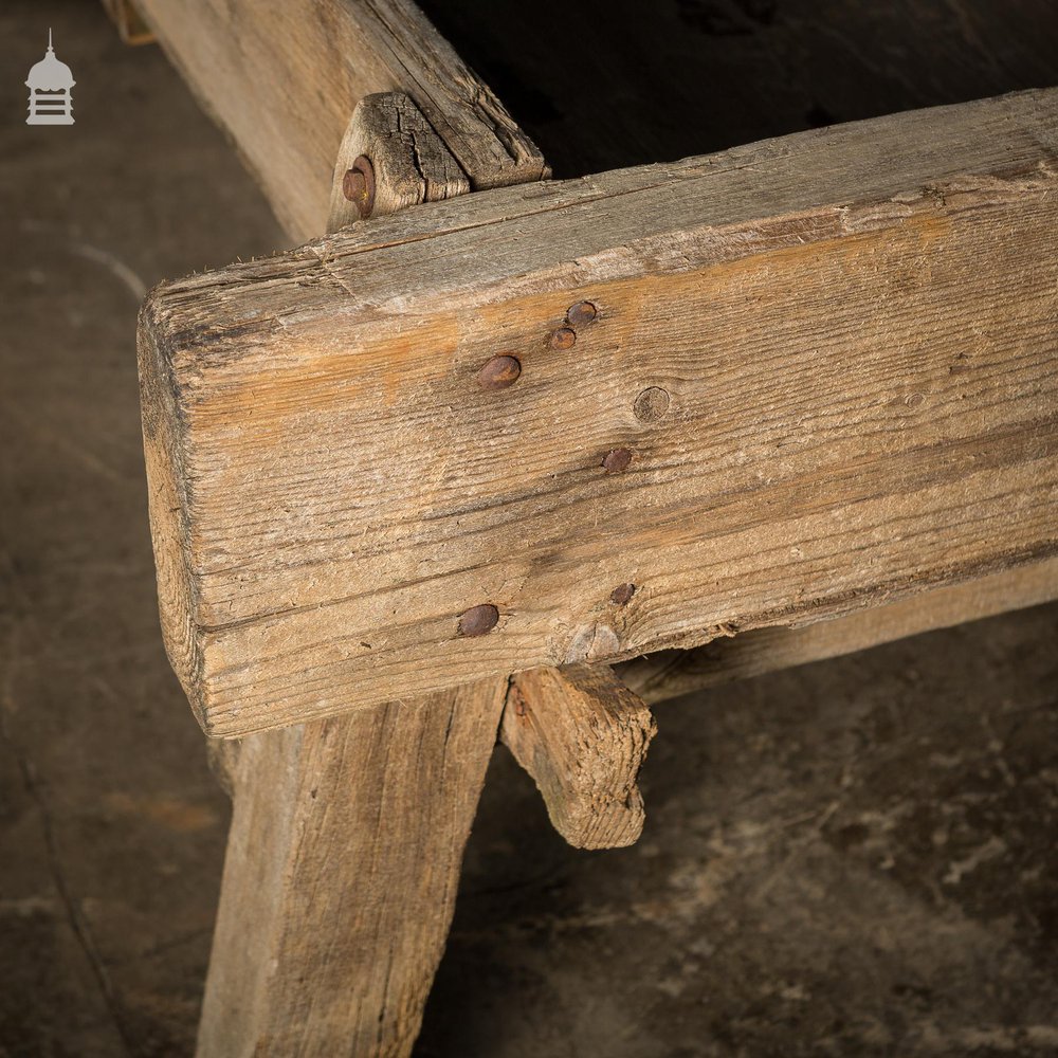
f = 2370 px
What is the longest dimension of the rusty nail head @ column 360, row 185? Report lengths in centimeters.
2 cm
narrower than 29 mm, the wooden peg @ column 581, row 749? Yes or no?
no
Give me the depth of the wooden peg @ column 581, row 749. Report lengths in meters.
0.79 m
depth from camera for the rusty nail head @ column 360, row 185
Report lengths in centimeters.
73 cm
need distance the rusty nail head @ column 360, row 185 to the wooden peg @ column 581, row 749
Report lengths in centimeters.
20 cm
